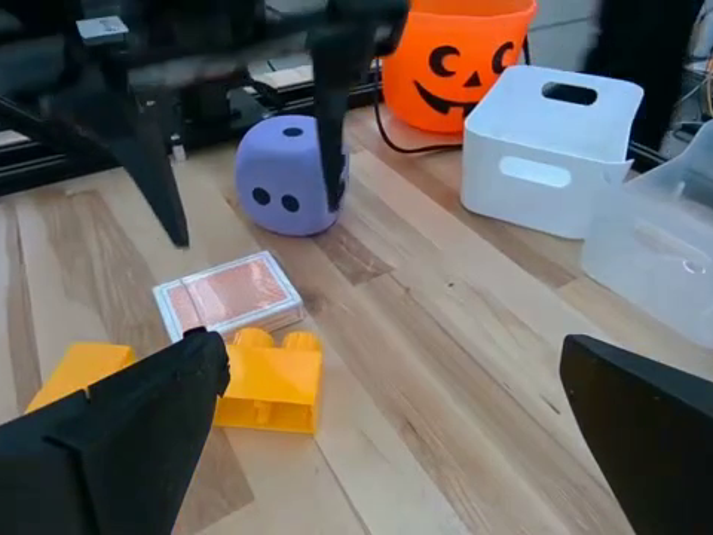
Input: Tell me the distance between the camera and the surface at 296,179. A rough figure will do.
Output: 39 cm or so.
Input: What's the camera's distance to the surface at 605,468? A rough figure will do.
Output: Roughly 9 cm.
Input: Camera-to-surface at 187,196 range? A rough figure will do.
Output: Looks like 47 cm.
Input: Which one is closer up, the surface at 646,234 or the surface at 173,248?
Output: The surface at 646,234 is closest.
